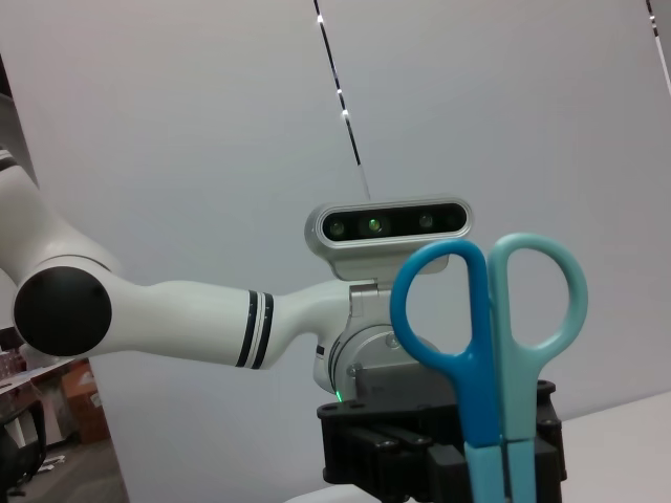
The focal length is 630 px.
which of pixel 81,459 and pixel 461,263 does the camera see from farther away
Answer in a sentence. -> I'd go with pixel 81,459.
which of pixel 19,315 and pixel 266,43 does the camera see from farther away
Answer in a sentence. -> I'd go with pixel 266,43.
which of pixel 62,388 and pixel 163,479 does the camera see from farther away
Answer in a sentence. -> I'd go with pixel 62,388.
